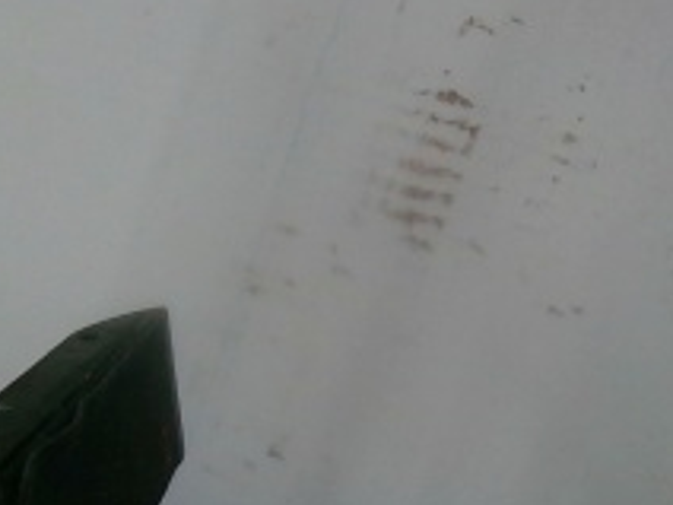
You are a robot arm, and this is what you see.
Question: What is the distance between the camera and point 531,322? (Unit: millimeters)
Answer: 301

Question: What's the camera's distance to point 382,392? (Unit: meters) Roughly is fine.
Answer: 0.31

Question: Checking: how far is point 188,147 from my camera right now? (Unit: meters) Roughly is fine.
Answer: 0.33

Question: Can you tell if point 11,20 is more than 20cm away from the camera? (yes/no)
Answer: Yes.

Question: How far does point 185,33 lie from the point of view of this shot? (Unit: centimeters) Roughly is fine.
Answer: 33

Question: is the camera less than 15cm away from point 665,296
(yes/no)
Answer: No.

